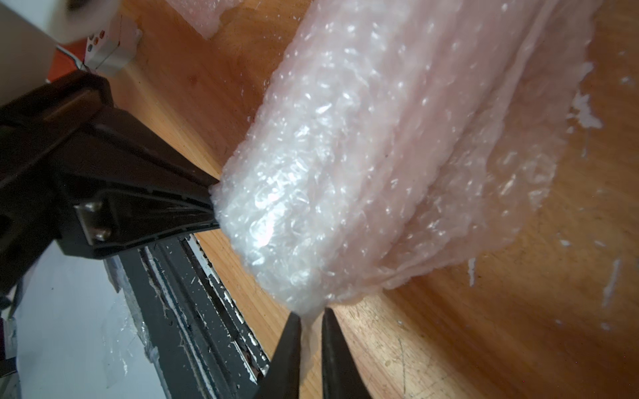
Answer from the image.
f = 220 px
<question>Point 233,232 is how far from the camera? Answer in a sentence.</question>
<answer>From the lens, point 233,232 is about 3.6 in away.</answer>
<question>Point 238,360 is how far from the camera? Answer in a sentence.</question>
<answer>From the lens, point 238,360 is about 7.4 in away.</answer>
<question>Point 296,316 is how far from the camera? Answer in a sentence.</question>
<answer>From the lens, point 296,316 is about 3.4 in away.</answer>
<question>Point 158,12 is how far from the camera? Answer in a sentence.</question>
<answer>From the lens, point 158,12 is about 13.0 in away.</answer>
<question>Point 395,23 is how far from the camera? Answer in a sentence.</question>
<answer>From the lens, point 395,23 is about 2.6 in away.</answer>
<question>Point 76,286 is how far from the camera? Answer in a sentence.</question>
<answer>From the lens, point 76,286 is about 13.7 in away.</answer>
